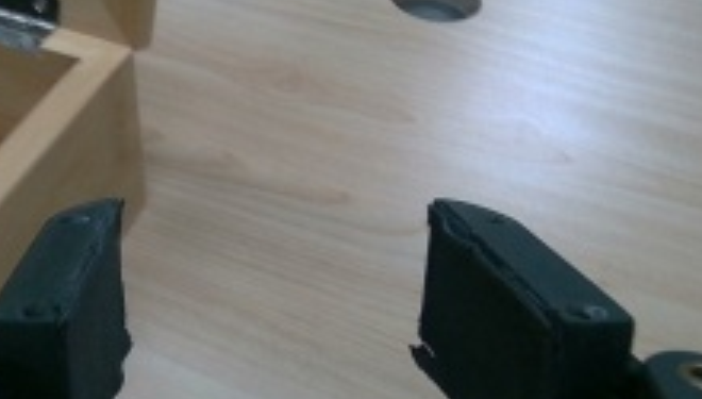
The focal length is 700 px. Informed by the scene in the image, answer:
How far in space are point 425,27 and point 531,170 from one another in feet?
0.346

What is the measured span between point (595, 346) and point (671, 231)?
0.243m

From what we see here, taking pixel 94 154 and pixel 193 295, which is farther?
pixel 193 295

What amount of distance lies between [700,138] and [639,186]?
0.160 feet

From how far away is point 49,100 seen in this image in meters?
0.188

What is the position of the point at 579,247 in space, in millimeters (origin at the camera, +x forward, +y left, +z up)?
(283, -84, -18)

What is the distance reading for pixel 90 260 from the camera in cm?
7.9

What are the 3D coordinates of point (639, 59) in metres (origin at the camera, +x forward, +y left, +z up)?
(0.375, -0.139, 0.069)

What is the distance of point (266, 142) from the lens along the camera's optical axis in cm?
29.7

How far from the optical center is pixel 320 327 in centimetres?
23.9

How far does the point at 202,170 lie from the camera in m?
0.281

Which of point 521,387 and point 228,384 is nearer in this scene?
point 521,387

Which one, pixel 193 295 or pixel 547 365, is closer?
pixel 547 365

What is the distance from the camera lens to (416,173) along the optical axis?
0.974 ft

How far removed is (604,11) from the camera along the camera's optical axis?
1.323 ft

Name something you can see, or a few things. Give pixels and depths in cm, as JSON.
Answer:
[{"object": "lid hinges", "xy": [1, 1], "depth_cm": 21.4}]

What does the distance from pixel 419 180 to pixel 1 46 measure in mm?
169

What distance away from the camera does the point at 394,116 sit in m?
0.320
